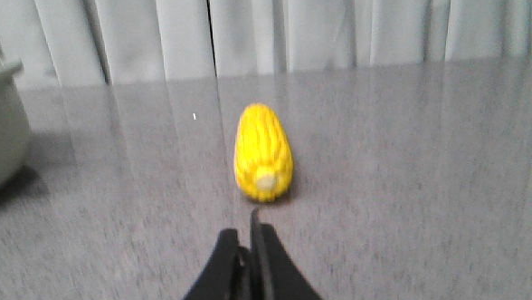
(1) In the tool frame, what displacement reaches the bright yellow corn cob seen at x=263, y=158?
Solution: 1.5 centimeters right, 7.3 centimeters down, 24.2 centimeters forward
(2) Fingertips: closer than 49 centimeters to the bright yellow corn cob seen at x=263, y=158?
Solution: yes
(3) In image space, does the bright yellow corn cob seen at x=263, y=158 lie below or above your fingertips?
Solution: above
